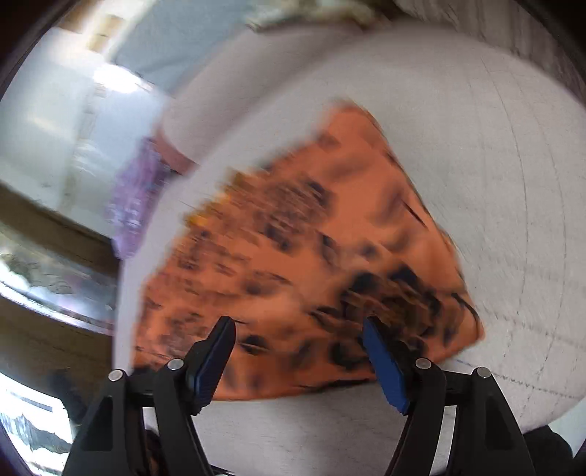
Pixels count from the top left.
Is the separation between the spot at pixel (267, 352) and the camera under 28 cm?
yes
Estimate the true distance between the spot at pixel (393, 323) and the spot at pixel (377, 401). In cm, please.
about 5.3 cm
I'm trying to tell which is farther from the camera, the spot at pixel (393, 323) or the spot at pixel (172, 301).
the spot at pixel (172, 301)
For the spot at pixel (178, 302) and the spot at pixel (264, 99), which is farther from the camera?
the spot at pixel (264, 99)
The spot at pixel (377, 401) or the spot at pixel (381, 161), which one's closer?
the spot at pixel (377, 401)
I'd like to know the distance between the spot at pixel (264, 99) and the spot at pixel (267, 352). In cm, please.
about 54.1 cm
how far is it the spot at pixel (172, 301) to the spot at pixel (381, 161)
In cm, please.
about 27.9 cm
